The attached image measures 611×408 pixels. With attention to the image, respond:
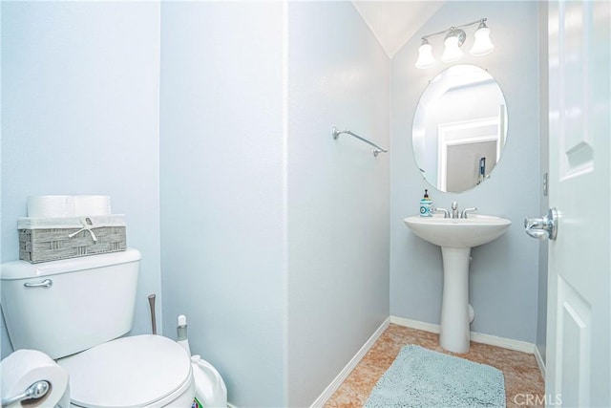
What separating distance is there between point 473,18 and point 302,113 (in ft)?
5.13

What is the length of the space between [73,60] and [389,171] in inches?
74.7

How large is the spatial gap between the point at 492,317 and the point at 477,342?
194mm

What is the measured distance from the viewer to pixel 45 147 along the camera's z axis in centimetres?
110

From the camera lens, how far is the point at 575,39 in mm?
500

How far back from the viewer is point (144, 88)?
4.65ft

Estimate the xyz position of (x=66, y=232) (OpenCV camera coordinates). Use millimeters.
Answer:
(-879, 105, 1029)

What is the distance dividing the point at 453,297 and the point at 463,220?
503 mm

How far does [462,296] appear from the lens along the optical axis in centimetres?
169

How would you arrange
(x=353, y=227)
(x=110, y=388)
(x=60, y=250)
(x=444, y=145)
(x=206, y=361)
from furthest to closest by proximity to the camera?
1. (x=444, y=145)
2. (x=353, y=227)
3. (x=206, y=361)
4. (x=60, y=250)
5. (x=110, y=388)

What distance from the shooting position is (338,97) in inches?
55.5

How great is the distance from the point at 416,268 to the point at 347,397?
41.0 inches

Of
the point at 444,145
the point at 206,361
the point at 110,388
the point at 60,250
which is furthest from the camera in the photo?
the point at 444,145

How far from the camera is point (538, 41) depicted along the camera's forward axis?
5.39 feet

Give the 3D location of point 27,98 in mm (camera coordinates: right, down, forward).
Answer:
(-1051, -397, 1058)

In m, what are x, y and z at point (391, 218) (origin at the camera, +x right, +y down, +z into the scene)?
(0.66, 0.11, 2.13)

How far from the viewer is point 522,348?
5.69 ft

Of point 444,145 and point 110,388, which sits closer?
point 110,388

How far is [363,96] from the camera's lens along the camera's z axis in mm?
1682

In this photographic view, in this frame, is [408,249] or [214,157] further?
[408,249]

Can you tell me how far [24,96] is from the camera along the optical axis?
1.05m

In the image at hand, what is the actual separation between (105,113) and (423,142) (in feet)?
6.27

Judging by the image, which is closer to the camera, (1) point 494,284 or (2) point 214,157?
(2) point 214,157
